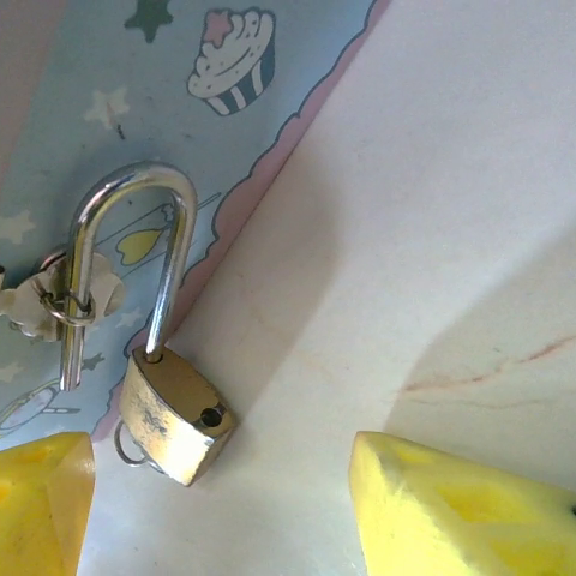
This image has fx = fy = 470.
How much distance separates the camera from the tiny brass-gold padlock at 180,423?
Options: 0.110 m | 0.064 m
0.110 m

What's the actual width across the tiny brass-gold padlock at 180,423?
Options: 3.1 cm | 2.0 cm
3.1 cm

